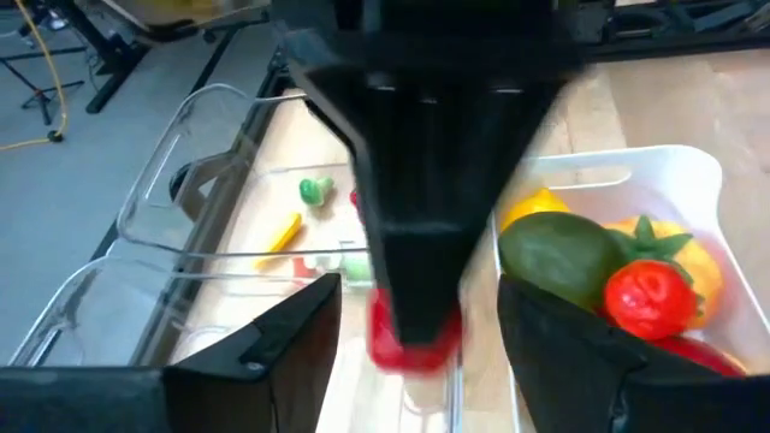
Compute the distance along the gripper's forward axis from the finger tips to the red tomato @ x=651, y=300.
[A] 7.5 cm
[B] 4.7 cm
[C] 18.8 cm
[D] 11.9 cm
[B]
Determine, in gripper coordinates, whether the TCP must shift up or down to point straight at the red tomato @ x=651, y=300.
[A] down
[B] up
[A]
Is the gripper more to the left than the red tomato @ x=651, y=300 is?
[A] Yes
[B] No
[A]
